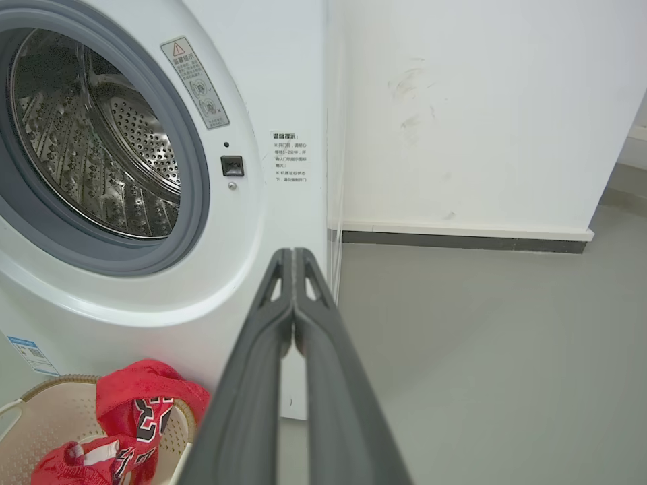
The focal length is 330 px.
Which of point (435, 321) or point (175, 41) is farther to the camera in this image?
point (435, 321)

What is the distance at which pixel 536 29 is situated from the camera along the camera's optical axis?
2.335 ft

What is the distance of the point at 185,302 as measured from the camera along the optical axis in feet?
1.52

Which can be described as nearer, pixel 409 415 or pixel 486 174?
pixel 409 415

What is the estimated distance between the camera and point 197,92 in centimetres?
29.8

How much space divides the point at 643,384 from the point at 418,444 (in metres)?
0.46

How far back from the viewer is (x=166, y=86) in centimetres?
29.8

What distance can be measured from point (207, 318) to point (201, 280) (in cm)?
5.4

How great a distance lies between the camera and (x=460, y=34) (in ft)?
2.41

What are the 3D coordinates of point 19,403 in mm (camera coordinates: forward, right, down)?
(447, -464, 248)

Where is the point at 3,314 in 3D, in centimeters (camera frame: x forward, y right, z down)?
(51.8, -56.9, 13.0)

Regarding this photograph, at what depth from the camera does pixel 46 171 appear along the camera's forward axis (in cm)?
47.7

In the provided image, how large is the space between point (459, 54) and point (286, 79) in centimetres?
65.7

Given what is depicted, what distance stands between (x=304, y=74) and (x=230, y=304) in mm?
288

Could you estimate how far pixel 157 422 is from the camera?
45.9 centimetres

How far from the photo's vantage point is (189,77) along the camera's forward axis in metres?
0.29

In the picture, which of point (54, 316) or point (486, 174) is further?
point (486, 174)

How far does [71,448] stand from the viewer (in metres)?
0.47

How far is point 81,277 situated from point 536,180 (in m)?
1.03

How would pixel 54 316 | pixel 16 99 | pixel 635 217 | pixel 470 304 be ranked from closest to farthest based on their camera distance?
1. pixel 16 99
2. pixel 54 316
3. pixel 470 304
4. pixel 635 217

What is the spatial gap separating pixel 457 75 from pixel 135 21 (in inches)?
28.39

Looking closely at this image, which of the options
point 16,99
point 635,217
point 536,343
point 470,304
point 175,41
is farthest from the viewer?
point 635,217

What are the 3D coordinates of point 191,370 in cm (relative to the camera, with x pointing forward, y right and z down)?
(53.0, -22.0, 21.3)
